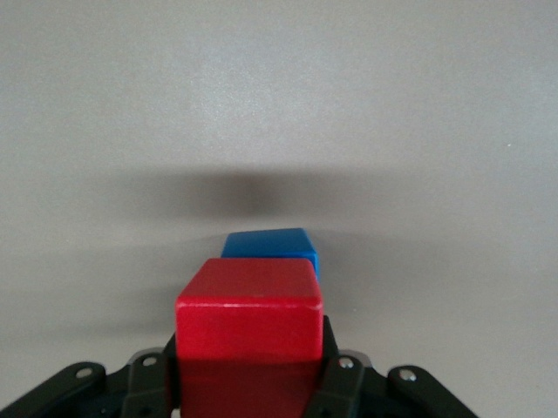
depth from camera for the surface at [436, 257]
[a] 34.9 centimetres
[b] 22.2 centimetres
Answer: [b]
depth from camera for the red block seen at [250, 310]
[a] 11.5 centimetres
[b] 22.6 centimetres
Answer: [a]
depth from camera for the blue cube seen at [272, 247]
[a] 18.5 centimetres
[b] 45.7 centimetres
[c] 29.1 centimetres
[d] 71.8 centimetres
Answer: [a]
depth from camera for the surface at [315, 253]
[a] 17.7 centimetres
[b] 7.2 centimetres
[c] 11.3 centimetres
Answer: [a]
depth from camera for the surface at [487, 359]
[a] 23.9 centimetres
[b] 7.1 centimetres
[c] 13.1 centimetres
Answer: [a]
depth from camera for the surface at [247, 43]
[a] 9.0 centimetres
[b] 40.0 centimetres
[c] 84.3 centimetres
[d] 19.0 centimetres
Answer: [d]
